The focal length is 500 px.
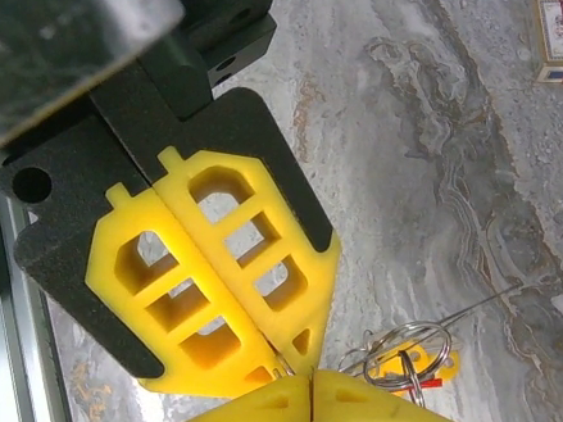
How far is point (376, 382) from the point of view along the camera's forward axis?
0.277 meters

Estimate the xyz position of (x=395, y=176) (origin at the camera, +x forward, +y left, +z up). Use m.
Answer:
(0.323, -0.075, 0.023)

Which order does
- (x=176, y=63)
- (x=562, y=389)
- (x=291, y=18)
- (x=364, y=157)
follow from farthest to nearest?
1. (x=291, y=18)
2. (x=364, y=157)
3. (x=562, y=389)
4. (x=176, y=63)

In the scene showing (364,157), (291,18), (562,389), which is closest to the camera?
(562,389)

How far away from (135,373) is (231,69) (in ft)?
0.283

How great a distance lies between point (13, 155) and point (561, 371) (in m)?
0.285

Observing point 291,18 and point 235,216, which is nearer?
point 235,216

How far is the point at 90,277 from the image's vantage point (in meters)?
0.093

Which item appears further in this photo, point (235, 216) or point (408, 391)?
point (408, 391)

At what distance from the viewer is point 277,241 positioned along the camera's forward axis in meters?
0.105

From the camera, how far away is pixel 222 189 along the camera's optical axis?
0.107 meters

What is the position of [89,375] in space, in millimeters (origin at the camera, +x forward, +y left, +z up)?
(305, 115, -99)

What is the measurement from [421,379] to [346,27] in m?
0.253

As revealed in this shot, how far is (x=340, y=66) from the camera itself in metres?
0.361

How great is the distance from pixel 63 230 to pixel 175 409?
230 millimetres

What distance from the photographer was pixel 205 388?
0.350 feet

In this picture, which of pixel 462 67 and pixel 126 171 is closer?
pixel 126 171

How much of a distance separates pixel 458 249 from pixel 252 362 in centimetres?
22.3

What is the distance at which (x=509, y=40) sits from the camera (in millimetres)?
348

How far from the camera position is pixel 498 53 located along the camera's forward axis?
34.6 cm

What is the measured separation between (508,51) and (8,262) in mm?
373

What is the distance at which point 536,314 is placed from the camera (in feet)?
0.917

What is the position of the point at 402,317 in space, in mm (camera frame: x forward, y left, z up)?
(291, -71, -62)
